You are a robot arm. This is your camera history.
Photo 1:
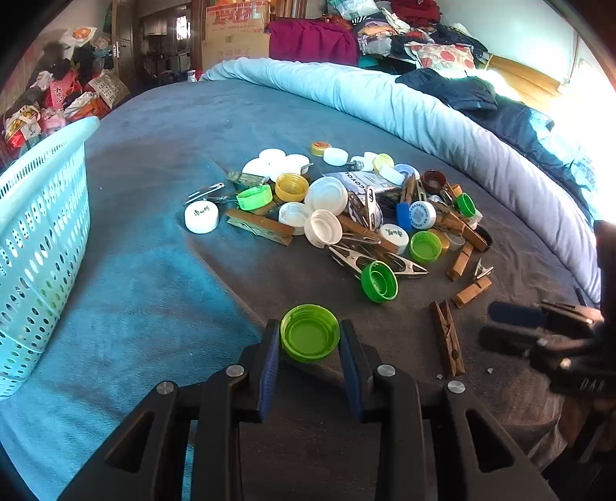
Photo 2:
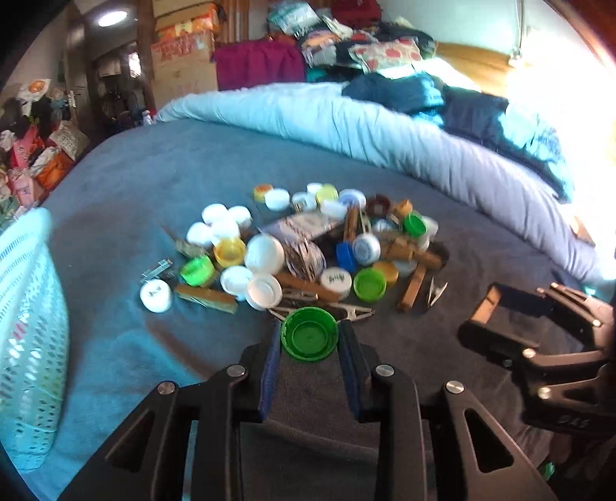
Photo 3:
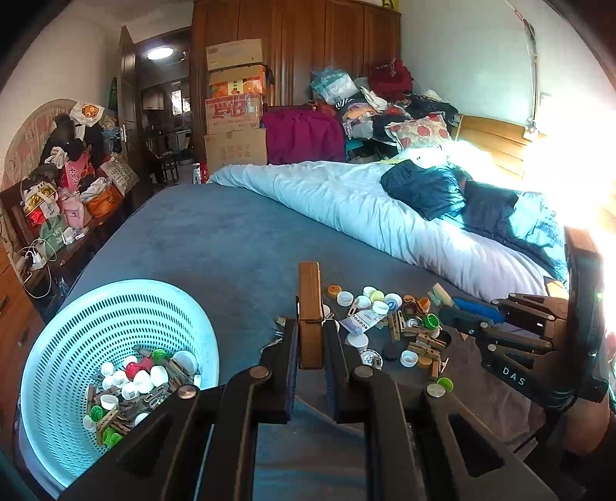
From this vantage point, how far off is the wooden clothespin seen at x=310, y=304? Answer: approx. 12.3 cm
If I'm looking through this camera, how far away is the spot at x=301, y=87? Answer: approx. 159.5 cm
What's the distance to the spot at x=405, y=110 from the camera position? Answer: approx. 133.0 cm
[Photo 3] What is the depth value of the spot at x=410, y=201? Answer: approx. 65.7 cm
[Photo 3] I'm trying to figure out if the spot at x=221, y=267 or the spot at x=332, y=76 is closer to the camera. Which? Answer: the spot at x=221, y=267
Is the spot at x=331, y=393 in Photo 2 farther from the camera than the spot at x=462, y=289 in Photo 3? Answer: no
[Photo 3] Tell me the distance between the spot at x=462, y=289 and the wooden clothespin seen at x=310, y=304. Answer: approx. 52.9 cm
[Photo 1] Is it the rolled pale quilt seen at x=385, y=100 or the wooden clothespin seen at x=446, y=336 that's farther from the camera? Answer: the rolled pale quilt
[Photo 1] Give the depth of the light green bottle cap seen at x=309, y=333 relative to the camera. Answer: approx. 11.9 cm
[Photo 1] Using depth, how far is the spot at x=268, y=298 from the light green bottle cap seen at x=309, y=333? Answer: approx. 4.6 cm
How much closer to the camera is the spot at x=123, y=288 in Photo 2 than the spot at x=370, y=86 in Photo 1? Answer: 21.1 cm
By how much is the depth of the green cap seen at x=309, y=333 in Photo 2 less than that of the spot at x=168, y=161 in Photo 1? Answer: 14.4 cm
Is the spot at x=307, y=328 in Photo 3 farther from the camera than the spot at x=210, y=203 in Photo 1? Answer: no
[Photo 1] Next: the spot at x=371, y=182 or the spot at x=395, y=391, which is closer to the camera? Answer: the spot at x=395, y=391
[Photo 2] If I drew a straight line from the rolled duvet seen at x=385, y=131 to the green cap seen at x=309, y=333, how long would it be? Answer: approx. 40.3 cm
